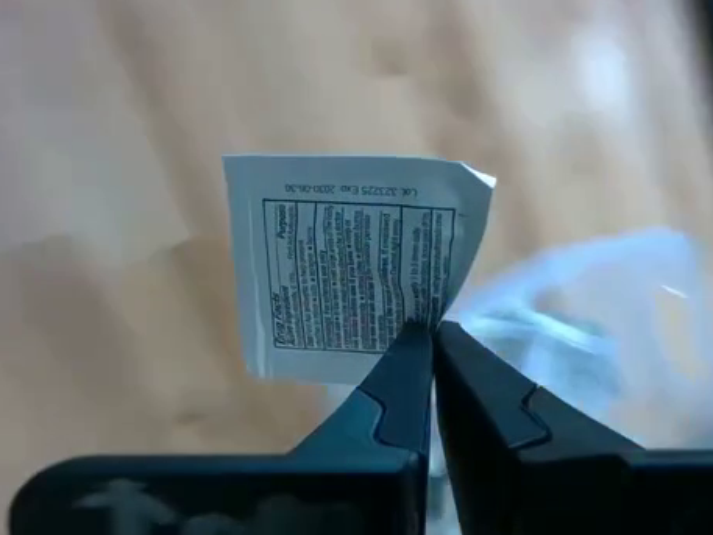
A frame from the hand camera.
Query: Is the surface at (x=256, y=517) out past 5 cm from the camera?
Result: No.
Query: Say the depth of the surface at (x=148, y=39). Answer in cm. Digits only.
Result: 22.5
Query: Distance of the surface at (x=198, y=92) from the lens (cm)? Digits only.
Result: 23.3
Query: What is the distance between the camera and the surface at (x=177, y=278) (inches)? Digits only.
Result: 9.0
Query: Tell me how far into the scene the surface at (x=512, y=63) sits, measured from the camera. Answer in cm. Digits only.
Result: 30.0
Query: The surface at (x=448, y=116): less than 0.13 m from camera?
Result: No.
